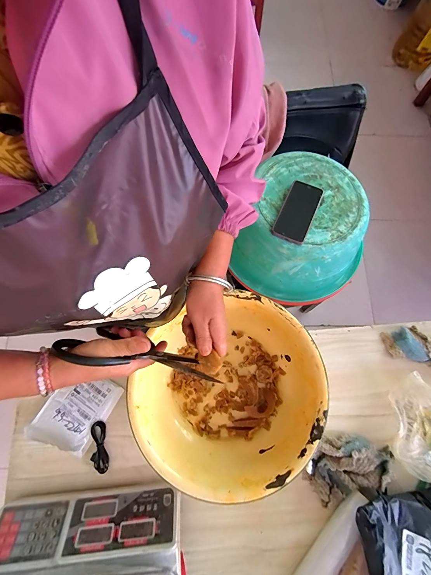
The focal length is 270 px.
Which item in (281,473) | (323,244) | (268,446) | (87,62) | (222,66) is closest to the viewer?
(87,62)

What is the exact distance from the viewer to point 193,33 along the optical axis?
18.6cm

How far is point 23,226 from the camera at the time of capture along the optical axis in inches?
6.41

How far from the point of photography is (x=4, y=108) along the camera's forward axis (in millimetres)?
131

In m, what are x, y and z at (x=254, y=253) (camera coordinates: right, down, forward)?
(0.100, -0.086, 0.685)

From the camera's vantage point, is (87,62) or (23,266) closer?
(87,62)

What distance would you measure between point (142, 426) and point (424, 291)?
164.8 cm

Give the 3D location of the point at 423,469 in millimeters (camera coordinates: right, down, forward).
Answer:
(394, 345, 508)

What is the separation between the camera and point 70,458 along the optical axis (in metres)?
0.54

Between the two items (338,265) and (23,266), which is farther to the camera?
(338,265)

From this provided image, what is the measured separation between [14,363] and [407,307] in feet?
5.66

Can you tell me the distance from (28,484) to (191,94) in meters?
0.70

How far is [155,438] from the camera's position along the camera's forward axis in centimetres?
47.0

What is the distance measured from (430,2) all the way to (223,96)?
2.42 meters

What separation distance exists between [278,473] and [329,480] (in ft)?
0.51

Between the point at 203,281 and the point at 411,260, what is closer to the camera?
the point at 203,281

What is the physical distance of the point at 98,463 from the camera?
53.4cm

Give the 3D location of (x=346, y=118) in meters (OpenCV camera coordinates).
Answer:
(0.389, -0.502, 0.796)

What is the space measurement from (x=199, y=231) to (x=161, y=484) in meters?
0.49

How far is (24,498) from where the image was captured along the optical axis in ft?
1.64

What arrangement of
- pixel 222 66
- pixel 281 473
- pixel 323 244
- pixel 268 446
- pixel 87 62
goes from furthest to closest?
pixel 323 244 → pixel 268 446 → pixel 281 473 → pixel 222 66 → pixel 87 62

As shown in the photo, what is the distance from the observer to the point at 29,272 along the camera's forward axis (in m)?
0.19

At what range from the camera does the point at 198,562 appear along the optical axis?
497 millimetres
